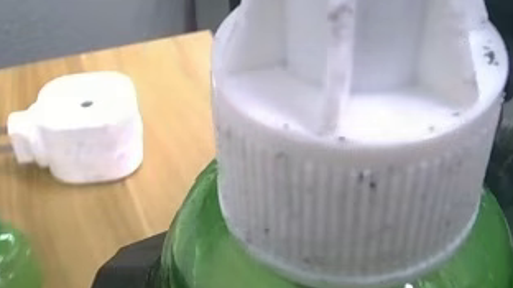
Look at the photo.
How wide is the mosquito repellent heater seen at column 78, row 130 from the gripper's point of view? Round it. 8 centimeters.
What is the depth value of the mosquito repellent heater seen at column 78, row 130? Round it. 36 centimeters.
